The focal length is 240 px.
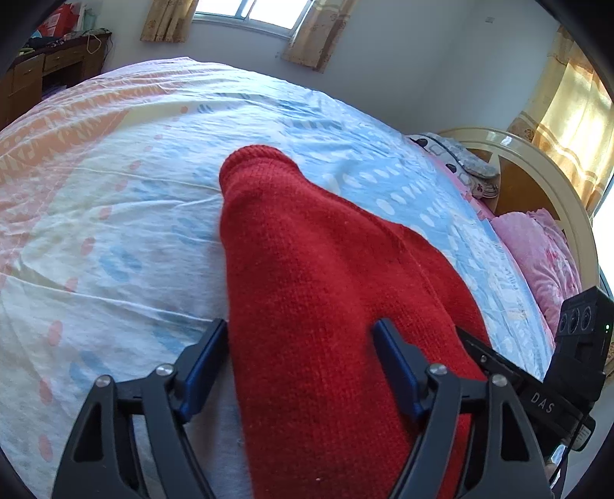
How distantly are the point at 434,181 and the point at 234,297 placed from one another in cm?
75.2

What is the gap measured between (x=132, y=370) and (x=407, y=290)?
0.159 metres

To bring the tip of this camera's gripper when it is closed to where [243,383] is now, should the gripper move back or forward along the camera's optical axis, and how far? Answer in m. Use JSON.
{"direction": "back", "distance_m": 0.045}

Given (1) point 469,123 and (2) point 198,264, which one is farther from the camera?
(1) point 469,123

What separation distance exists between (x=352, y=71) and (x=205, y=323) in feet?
7.330

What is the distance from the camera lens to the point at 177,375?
67 mm

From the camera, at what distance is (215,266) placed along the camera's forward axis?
14.3 centimetres

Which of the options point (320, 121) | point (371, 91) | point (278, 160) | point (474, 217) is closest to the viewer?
point (278, 160)

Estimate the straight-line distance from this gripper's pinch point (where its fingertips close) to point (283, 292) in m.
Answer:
0.042

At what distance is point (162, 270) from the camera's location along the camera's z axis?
0.419 ft

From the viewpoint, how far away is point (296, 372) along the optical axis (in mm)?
78

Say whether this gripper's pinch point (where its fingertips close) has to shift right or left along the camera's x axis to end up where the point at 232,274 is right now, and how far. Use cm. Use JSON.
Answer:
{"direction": "left", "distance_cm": 3.4}

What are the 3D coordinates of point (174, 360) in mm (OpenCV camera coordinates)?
(-62, 48, 98)

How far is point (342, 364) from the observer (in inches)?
3.28

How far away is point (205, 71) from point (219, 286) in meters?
0.861

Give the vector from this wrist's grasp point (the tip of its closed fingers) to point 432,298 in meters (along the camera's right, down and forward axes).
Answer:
(0.086, -0.012, 0.004)

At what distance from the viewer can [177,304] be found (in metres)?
0.118

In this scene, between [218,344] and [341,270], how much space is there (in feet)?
0.231

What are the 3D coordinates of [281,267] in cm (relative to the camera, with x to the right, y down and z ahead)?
(-0.8, 0.2, 10.3)

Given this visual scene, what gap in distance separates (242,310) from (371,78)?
7.582ft

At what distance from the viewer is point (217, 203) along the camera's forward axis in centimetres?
18.5

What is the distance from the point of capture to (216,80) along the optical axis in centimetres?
49.3

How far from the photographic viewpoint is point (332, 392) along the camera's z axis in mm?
75

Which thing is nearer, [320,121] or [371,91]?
[320,121]

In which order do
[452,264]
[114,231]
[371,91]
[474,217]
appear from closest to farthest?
[114,231] → [452,264] → [474,217] → [371,91]

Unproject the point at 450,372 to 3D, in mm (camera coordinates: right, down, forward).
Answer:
(55, 40, 66)

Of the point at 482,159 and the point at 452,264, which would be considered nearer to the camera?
the point at 452,264
